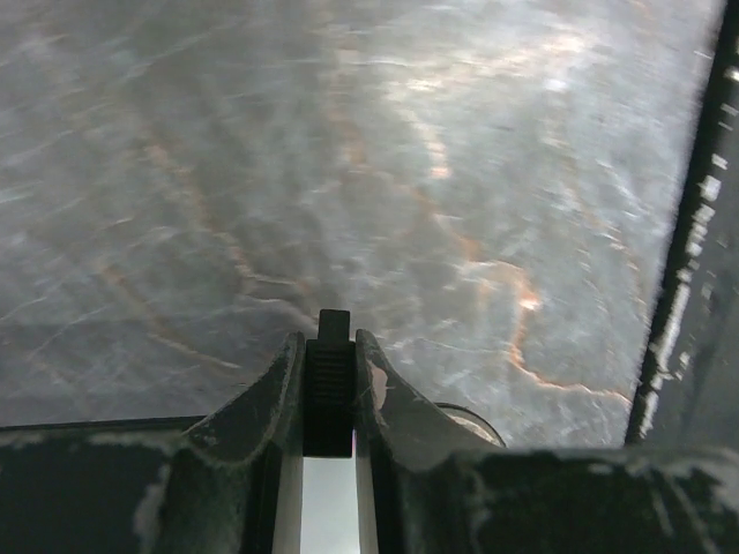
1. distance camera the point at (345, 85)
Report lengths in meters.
About 0.123m.
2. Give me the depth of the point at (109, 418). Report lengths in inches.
About 7.3in.
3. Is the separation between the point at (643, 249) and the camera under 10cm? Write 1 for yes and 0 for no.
0
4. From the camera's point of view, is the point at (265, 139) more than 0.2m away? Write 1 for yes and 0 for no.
0
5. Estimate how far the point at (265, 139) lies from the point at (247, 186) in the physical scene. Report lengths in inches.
About 0.6in.
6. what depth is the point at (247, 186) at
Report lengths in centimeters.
About 13.6cm.
